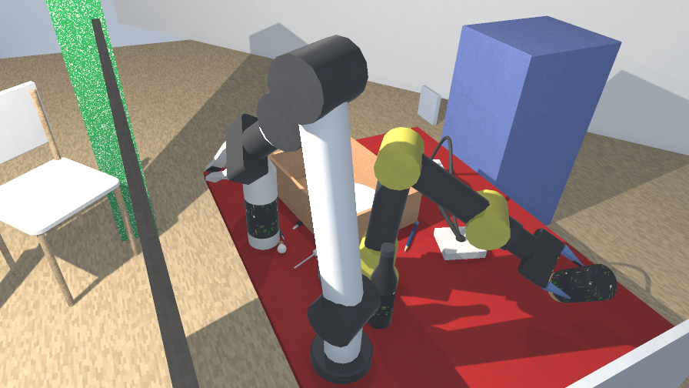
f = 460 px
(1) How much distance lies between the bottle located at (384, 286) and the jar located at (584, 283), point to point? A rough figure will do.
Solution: 0.4m
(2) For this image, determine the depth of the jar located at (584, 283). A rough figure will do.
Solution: 1.0m
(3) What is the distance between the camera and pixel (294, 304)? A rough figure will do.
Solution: 1.1m
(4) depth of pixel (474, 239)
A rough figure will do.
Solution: 1.0m
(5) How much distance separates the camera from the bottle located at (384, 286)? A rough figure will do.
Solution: 1.0m
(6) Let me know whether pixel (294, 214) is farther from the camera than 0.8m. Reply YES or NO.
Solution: YES
